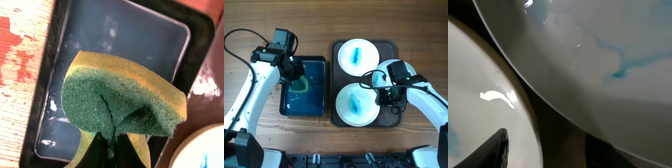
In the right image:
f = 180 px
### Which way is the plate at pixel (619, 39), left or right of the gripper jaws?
right

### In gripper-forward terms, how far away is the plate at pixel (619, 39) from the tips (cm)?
1.3cm

